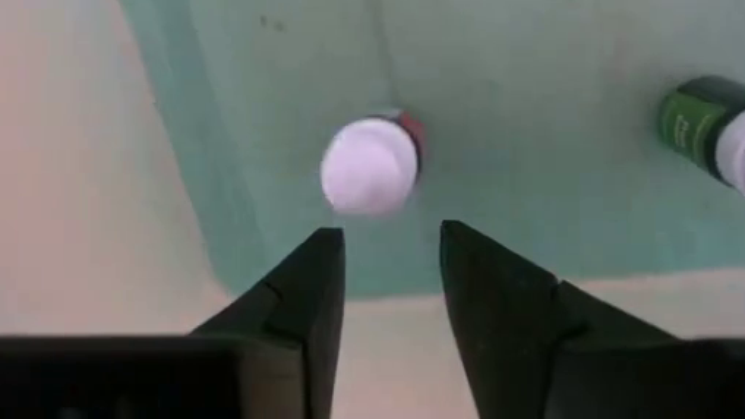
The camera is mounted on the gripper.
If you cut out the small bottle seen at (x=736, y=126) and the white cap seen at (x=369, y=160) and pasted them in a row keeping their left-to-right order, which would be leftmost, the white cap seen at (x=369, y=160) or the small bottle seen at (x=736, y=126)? The white cap
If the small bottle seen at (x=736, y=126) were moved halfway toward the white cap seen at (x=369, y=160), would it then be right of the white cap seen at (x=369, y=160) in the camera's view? Yes
